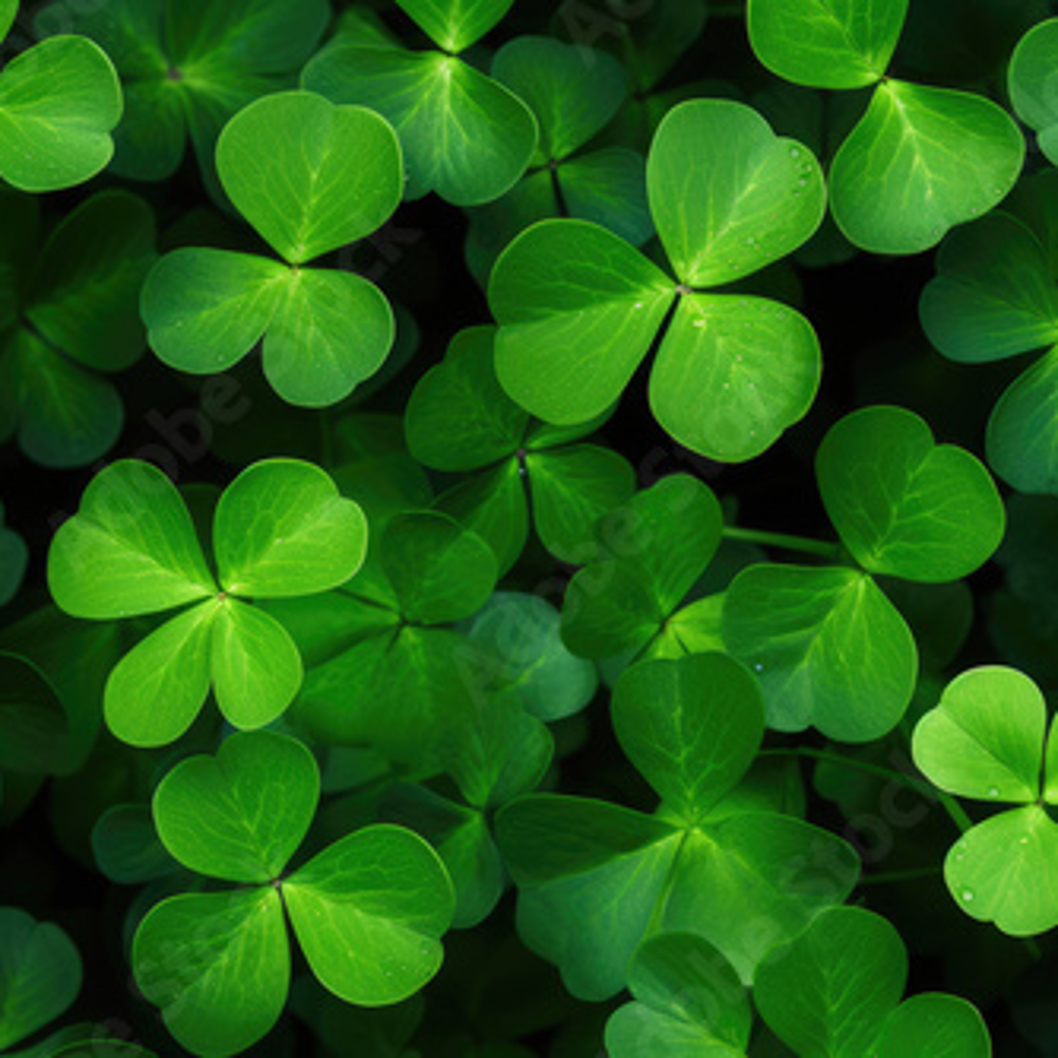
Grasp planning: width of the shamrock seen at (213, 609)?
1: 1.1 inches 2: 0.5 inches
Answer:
1
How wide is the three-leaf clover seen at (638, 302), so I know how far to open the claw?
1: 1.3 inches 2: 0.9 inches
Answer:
1
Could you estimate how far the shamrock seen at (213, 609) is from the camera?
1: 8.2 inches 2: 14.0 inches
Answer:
1
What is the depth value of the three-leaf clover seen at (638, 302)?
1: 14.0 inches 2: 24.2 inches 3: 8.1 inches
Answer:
3
